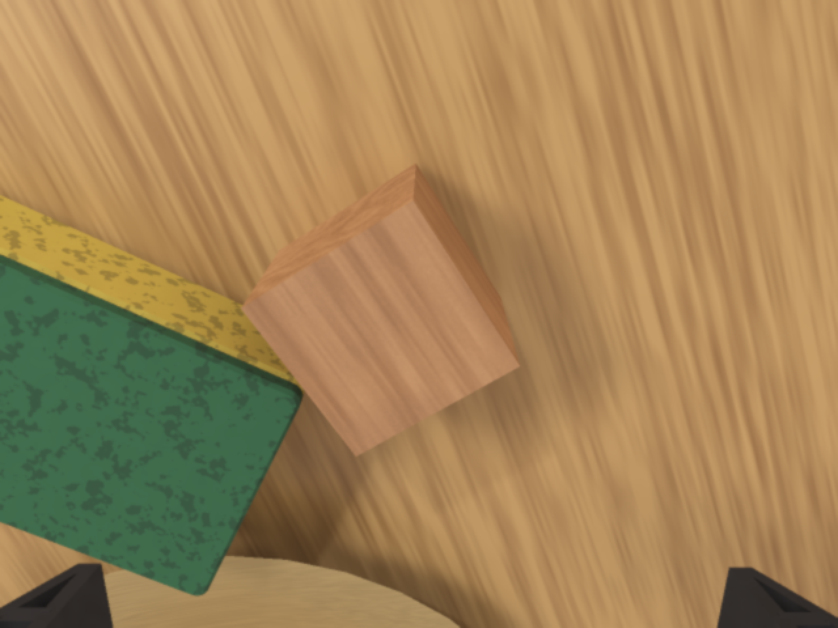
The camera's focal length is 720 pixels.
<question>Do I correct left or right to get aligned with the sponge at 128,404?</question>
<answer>left</answer>
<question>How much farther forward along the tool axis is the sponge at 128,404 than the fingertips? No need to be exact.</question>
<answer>about 8 cm</answer>
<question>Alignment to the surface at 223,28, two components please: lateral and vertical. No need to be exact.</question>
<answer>5 cm to the left, 7 cm up</answer>
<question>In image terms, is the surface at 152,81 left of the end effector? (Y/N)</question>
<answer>Y</answer>
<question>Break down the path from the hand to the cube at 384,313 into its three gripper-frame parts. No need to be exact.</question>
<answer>1 cm to the left, 2 cm up, 7 cm forward</answer>
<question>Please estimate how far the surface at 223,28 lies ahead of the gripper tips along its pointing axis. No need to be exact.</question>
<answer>about 12 cm</answer>
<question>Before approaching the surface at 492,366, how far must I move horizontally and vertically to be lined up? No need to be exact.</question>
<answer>2 cm to the right, 0 cm up</answer>
